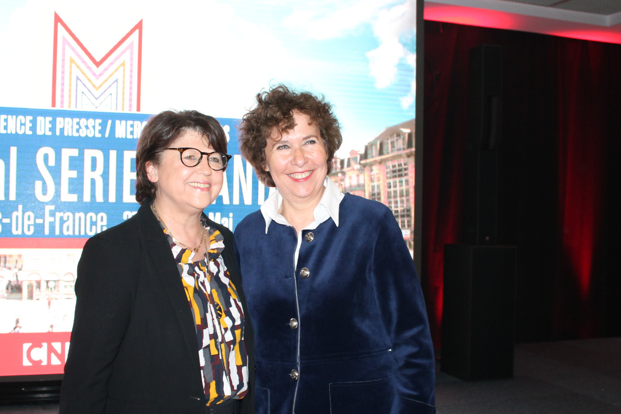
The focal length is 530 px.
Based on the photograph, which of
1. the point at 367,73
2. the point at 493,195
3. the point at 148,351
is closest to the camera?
the point at 148,351

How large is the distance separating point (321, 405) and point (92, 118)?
2391 mm

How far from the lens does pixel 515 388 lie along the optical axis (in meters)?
3.86

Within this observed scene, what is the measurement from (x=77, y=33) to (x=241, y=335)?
2.39 metres

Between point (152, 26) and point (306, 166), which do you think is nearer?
point (306, 166)

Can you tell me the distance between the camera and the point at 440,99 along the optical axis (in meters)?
4.90

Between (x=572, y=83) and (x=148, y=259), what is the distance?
5.35 m

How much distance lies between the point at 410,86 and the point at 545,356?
2.86 m

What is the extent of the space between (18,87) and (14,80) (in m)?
0.04

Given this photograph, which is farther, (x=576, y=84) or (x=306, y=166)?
(x=576, y=84)

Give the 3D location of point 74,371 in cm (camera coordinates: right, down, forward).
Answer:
(-52, 37, 116)

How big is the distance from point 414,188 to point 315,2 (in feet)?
4.51

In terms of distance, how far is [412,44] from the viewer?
356 centimetres

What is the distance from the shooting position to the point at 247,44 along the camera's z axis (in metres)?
3.24

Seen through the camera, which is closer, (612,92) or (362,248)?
(362,248)

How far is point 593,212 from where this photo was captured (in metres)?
5.53

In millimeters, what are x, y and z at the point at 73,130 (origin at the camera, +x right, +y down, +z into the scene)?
(-1370, -440, 3011)

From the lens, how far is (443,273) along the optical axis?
445 cm

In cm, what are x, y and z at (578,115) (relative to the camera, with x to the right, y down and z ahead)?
(274, -94, 545)

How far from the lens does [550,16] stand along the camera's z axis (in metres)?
5.05

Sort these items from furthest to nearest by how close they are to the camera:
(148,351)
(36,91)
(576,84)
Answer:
(576,84)
(36,91)
(148,351)

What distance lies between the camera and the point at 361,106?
11.5 ft

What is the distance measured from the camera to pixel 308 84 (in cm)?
331
